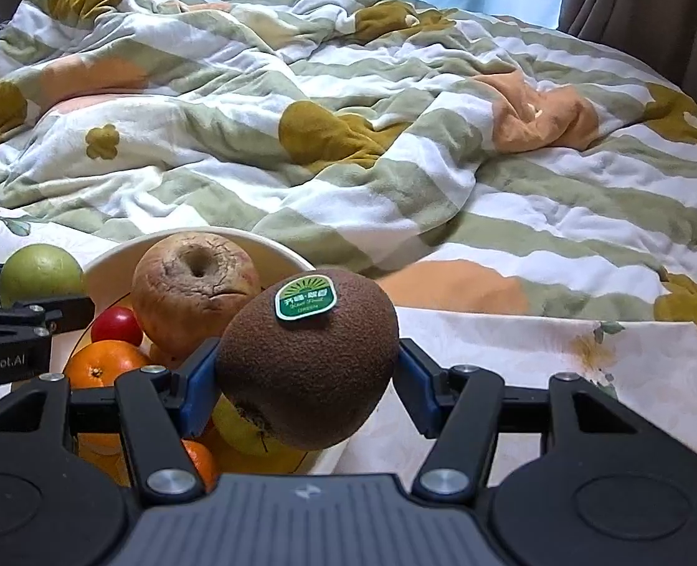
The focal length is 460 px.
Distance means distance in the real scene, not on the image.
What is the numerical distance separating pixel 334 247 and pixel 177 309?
0.282 meters

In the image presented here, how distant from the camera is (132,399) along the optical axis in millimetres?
81

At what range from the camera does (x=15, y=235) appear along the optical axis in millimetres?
320

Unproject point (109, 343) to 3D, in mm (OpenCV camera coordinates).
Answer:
(-121, 34, 216)

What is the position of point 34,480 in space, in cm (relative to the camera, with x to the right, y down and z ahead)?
(-4.3, 2.9, 5.0)

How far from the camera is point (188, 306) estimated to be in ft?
0.689

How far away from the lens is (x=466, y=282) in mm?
467

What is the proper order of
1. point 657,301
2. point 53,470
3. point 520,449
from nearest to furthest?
point 53,470 < point 520,449 < point 657,301

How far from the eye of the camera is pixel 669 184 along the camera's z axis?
0.582m

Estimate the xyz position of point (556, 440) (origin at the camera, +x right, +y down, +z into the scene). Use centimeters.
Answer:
(3.6, 2.7, 7.1)

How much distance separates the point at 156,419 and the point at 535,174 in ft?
2.171

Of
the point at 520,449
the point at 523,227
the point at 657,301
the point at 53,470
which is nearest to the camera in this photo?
the point at 53,470

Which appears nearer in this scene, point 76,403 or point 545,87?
point 76,403

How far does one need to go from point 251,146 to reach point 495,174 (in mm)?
351

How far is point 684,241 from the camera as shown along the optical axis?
53.3 cm

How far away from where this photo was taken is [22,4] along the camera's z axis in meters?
0.750

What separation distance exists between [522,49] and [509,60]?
0.105 meters

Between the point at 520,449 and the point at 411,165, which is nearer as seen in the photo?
the point at 520,449

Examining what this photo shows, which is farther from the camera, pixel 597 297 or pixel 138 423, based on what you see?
pixel 597 297

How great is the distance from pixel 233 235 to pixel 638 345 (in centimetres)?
26.6

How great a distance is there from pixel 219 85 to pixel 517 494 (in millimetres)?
789

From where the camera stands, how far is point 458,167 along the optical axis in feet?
1.928

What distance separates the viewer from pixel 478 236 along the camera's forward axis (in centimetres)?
55.4
